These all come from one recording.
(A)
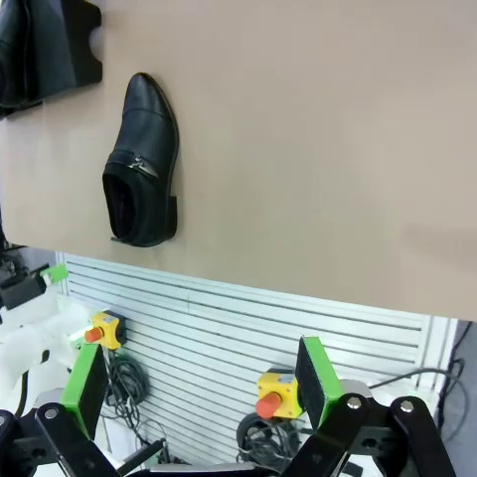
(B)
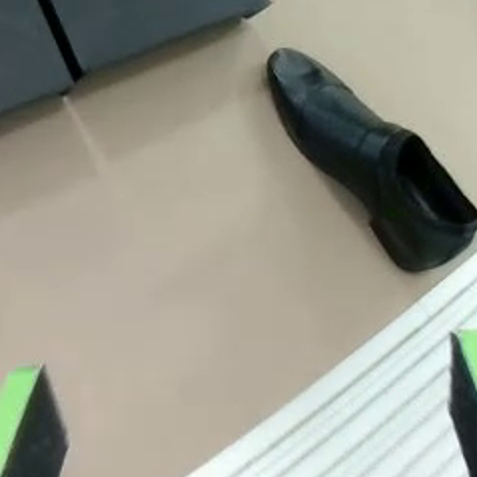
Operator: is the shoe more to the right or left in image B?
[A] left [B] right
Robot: [B]
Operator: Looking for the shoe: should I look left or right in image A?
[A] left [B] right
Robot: [A]
